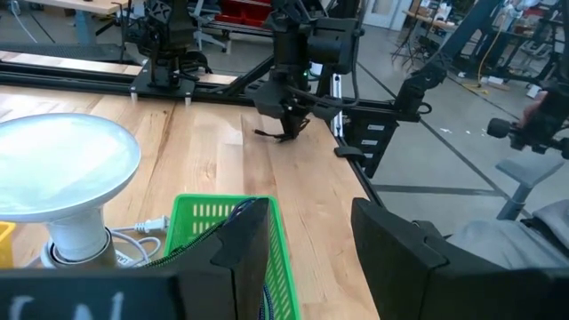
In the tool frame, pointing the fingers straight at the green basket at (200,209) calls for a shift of 0.110 meters to the left and 0.108 meters down.
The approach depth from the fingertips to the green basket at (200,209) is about 0.196 meters.
